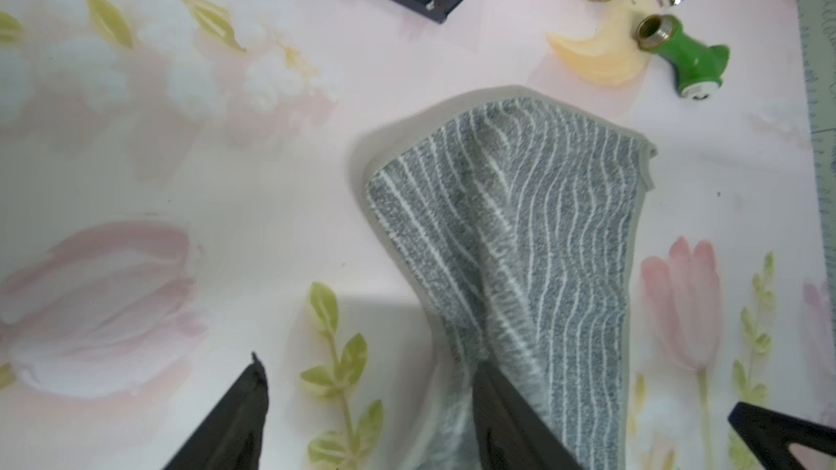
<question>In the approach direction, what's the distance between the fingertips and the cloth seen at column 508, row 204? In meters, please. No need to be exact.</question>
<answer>0.11</answer>
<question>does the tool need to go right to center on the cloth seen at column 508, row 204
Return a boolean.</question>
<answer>true</answer>
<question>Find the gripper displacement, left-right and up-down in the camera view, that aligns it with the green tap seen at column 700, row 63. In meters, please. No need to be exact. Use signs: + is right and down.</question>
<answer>(0.26, -0.04)</answer>
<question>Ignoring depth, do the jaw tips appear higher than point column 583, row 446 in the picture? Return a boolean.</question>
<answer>true</answer>
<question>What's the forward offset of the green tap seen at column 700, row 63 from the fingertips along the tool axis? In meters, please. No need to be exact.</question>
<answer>0.23</answer>
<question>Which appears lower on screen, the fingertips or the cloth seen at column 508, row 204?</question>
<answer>the fingertips</answer>
